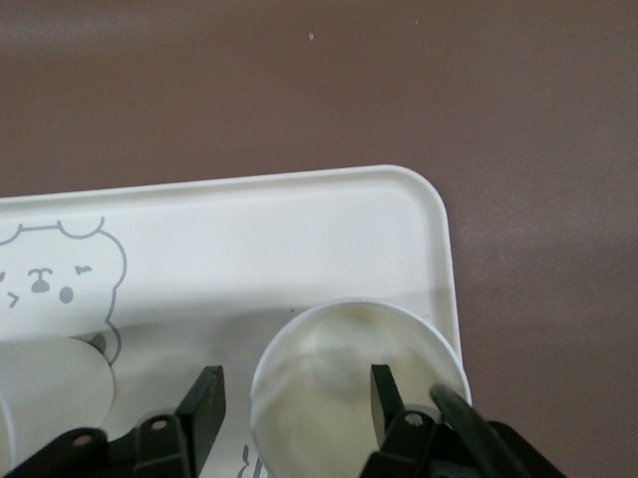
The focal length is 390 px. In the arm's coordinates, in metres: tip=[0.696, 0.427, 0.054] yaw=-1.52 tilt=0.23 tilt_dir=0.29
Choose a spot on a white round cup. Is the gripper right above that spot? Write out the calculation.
White round cup: pixel (311, 413)
Spot straight below the gripper: (304, 363)
Error right in the image ≈ 0.004 m
Error up in the image ≈ -0.023 m
Image right, in the arm's axes = (cos(yaw), sin(yaw)) = (cos(-1.52), sin(-1.52)) = (0.051, -0.999)
Image up, in the arm's axes = (-sin(yaw), cos(yaw)) = (0.999, 0.051)
Move = error right × image right + error up × image up = 0.004 × (0.051, -0.999) + (-0.023) × (0.999, 0.051) = (-0.023, -0.005) m
Target = tip + move = (0.696, 0.427) + (-0.023, -0.005) = (0.673, 0.422) m
Length of the move = √((-0.023)² + (-0.005)²) = 0.024 m
Lined up (within 0.02 m)? 0.024 ≥ 0.02, so no
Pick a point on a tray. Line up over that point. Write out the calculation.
Tray: pixel (186, 274)
Spot straight below the gripper: (304, 363)
Error right in the image ≈ -0.069 m
Error up in the image ≈ 0.047 m
Image right, in the arm's axes = (cos(yaw), sin(yaw)) = (cos(-1.52), sin(-1.52)) = (0.051, -0.999)
Image up, in the arm's axes = (-sin(yaw), cos(yaw)) = (0.999, 0.051)
Move = error right × image right + error up × image up = -0.069 × (0.051, -0.999) + 0.047 × (0.999, 0.051) = (0.043, 0.071) m
Target = tip + move = (0.696, 0.427) + (0.043, 0.071) = (0.739, 0.498) m
Length of the move = √(0.043² + 0.071²) = 0.083 m
Lined up already (within 0.02 m)? 0.083 ≥ 0.02, so no
